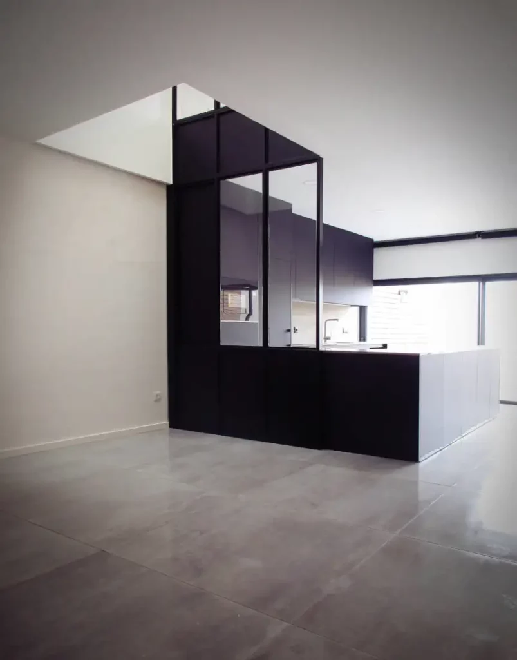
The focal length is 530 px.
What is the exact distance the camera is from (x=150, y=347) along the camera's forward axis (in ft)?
19.0

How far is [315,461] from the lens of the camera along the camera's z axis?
14.6 ft

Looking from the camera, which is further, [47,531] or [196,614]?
[47,531]

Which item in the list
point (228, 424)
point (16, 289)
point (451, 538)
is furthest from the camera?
point (228, 424)

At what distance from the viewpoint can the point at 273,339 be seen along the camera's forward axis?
6102 mm

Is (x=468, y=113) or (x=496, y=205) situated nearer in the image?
(x=468, y=113)

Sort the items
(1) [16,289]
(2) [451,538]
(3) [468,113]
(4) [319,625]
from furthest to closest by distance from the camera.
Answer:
1. (1) [16,289]
2. (3) [468,113]
3. (2) [451,538]
4. (4) [319,625]

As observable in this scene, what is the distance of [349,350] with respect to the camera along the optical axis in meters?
4.84

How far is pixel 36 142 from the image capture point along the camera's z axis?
4629 mm

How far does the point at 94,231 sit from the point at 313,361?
247 cm

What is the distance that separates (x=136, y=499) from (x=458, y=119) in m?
3.52

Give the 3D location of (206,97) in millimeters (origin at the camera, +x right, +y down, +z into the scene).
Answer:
(-576, -2562, 5852)

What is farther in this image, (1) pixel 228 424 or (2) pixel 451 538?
(1) pixel 228 424

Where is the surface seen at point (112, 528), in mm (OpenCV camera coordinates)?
(-803, 1087, 2912)

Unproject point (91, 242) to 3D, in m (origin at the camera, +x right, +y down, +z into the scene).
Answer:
(-1.63, -0.85, 5.15)

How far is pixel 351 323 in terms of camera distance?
8.90 metres

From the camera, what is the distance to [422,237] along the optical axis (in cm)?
848

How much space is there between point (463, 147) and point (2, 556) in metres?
4.42

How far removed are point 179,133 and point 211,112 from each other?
1.68ft

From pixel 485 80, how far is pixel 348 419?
2870mm

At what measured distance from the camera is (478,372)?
6.05 m

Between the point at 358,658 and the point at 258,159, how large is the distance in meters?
4.47

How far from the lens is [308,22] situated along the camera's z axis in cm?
276
